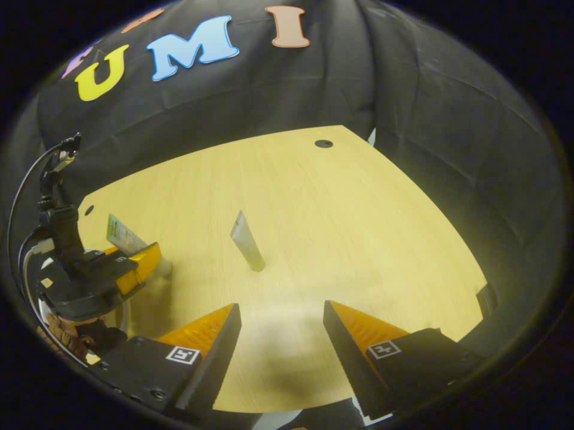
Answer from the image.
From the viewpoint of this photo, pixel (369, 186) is 14.8 inches away.
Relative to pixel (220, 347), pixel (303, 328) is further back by 4.9 inches.
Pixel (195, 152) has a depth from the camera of 21.6 inches.
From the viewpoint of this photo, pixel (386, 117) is 23.0 inches away.
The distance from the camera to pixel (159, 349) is 2.2 inches.
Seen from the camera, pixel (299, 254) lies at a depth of 11.1 inches.
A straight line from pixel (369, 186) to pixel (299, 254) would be 8.7 inches long.
